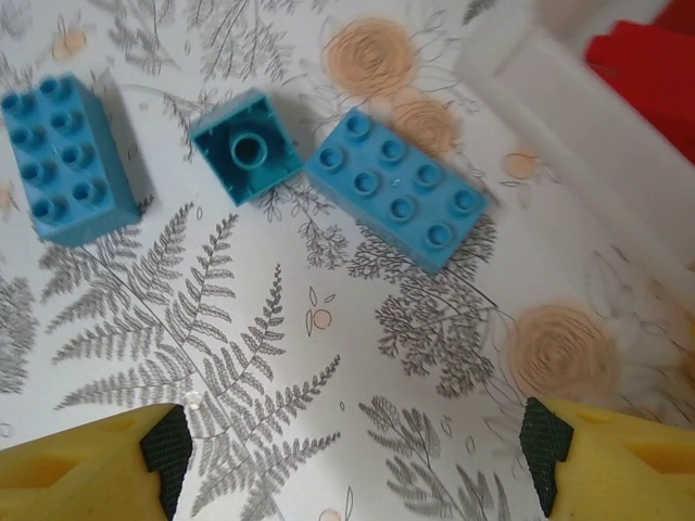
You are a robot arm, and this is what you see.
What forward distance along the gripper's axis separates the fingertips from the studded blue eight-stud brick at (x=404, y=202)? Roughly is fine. 0.08 metres along the approach axis.
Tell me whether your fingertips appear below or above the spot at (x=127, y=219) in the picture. The fingertips appear below the spot at (x=127, y=219) in the picture.
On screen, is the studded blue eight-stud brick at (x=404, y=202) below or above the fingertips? The studded blue eight-stud brick at (x=404, y=202) appears above the fingertips in the shot.
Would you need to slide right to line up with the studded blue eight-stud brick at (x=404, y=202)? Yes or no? yes
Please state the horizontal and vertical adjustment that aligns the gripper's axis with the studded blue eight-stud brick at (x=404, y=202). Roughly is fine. Move 0.02 metres right and 0.03 metres up.
